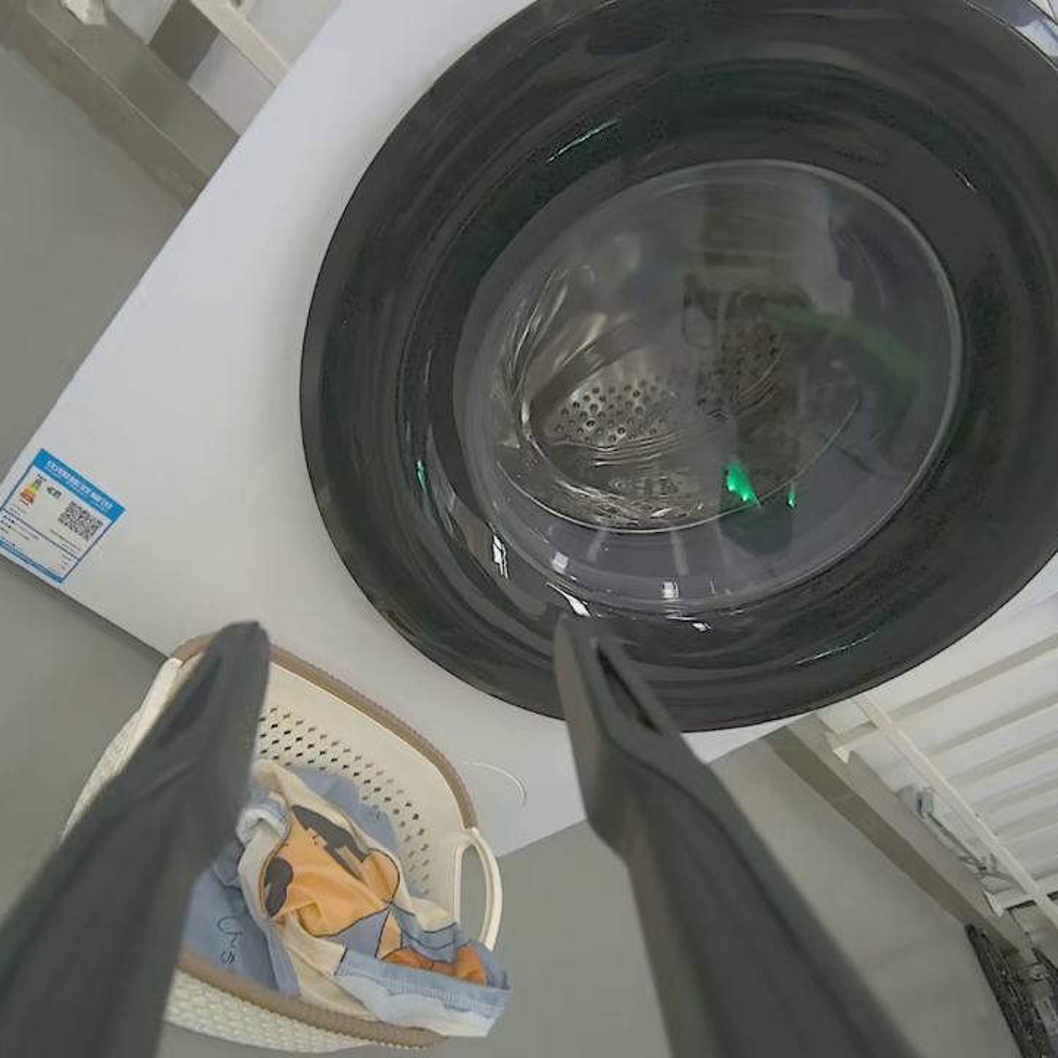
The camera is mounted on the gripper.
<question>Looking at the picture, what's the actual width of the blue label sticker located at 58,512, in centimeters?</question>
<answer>Around 6.7 centimeters across.</answer>
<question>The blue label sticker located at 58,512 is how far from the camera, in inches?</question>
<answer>Maybe 20.3 inches.</answer>
